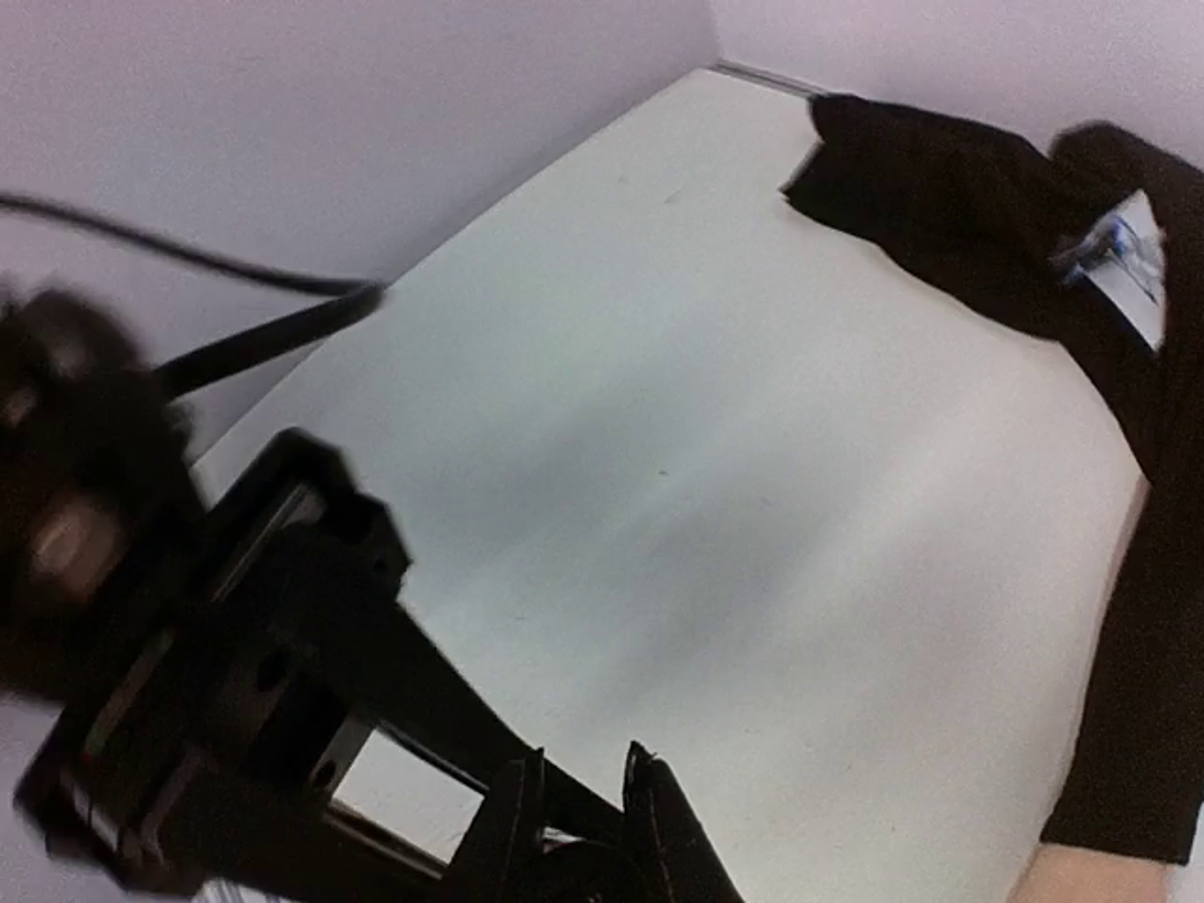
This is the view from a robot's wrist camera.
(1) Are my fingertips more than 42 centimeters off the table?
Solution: No.
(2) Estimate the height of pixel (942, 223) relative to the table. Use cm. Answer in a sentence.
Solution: Measured up from the table, pixel (942, 223) is at 2.6 centimeters.
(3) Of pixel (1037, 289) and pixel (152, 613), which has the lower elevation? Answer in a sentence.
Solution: The one that's lower is pixel (1037, 289).
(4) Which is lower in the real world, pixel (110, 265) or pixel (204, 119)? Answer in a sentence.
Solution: The one that's lower is pixel (110, 265).
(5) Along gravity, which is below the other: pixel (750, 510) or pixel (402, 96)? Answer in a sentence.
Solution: Of pixel (750, 510) and pixel (402, 96), pixel (750, 510) is lower.
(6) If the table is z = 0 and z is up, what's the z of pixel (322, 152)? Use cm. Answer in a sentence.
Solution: Relative to the table, the height of pixel (322, 152) is 13.9 centimeters.
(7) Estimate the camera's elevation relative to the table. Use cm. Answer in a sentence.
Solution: The lens's height over the table is 32.5 centimeters.
